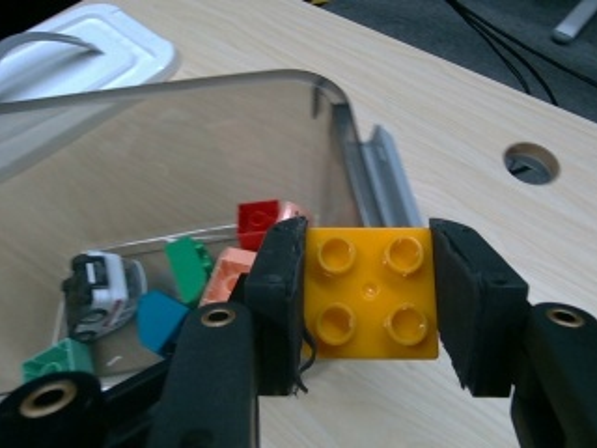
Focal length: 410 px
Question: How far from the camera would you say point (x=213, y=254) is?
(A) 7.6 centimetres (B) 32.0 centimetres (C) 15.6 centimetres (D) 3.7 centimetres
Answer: (B) 32.0 centimetres

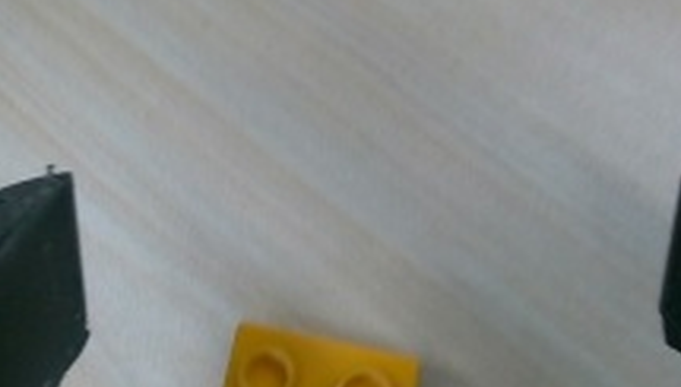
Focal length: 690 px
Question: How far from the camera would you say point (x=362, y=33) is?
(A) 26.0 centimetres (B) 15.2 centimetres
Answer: (B) 15.2 centimetres

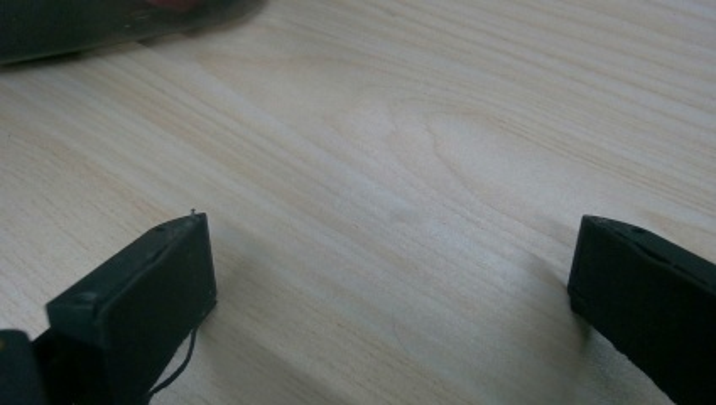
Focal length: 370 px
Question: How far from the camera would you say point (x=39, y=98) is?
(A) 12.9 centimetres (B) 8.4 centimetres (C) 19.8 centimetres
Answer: (A) 12.9 centimetres

